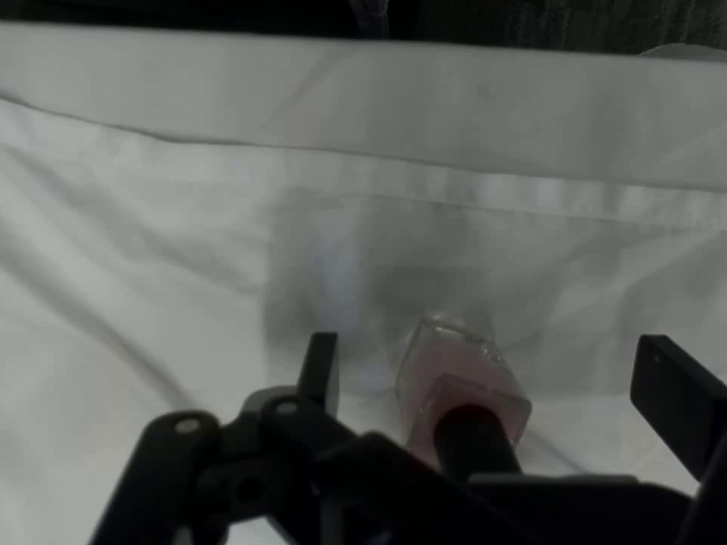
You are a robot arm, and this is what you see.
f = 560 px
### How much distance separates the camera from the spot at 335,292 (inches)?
The camera is 7.0 inches from the spot at 335,292.

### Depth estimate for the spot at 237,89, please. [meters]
0.163 meters or so.

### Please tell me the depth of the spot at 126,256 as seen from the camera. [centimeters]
17.5 centimeters from the camera.

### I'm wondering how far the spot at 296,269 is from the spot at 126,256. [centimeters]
They're about 5.3 centimeters apart.

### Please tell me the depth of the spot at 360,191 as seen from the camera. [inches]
I'd say 6.7 inches.

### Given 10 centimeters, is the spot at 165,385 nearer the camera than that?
No.

